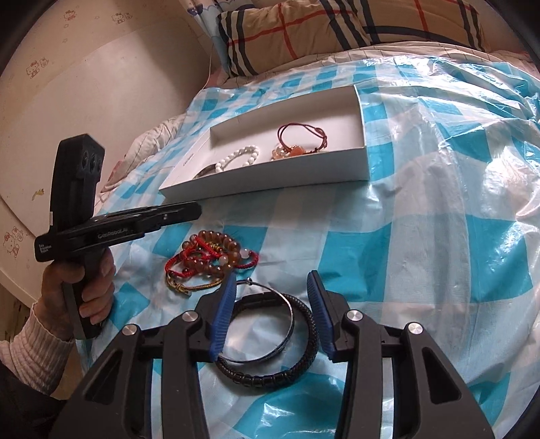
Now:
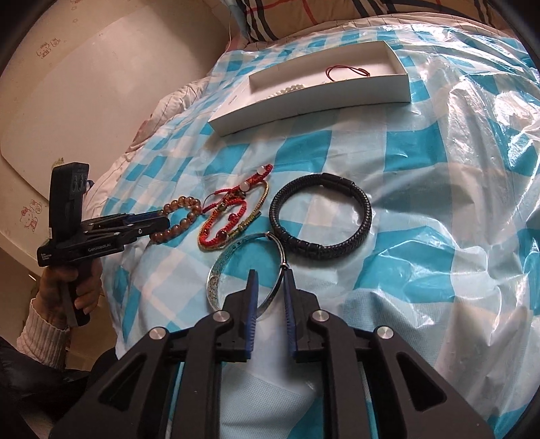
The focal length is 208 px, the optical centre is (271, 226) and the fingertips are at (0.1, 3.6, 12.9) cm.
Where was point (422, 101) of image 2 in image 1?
[383, 179]
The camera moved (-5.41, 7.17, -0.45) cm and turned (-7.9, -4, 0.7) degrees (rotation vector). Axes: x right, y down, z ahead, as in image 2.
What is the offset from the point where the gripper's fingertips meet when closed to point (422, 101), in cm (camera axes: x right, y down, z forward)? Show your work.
Match in image 1: (383, 179)
Lens distortion: too large to triangulate
Depth: about 14.8 cm
Right of the camera: about 16.2 cm
Down from the camera: about -13.4 cm
Offset = (right, down, depth) - fingertips = (16.2, -13.4, 14.8) - (0.1, 3.6, 12.9) = (16.1, -17.0, 1.9) cm
Would the fingertips close on that exact spot? no
